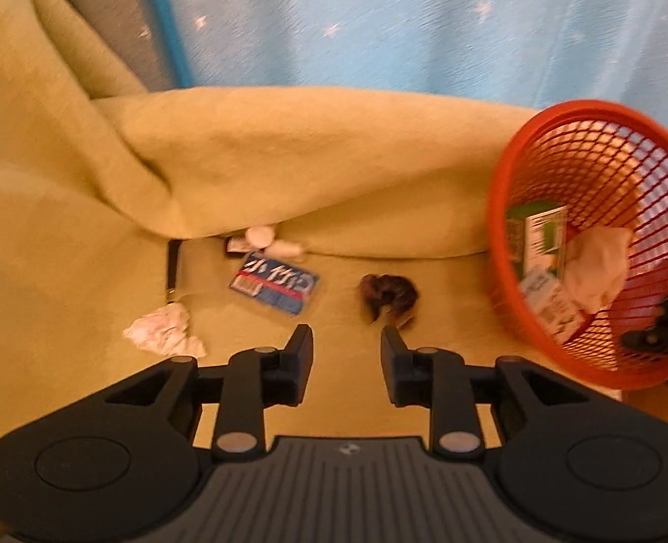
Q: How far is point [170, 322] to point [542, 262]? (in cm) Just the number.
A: 31.4
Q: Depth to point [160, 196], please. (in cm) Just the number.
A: 32.8
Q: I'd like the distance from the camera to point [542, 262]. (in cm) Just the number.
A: 27.6
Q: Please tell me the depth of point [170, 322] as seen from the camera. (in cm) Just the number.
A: 30.5
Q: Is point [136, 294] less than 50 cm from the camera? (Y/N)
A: Y.
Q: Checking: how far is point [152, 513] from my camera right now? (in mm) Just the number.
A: 42
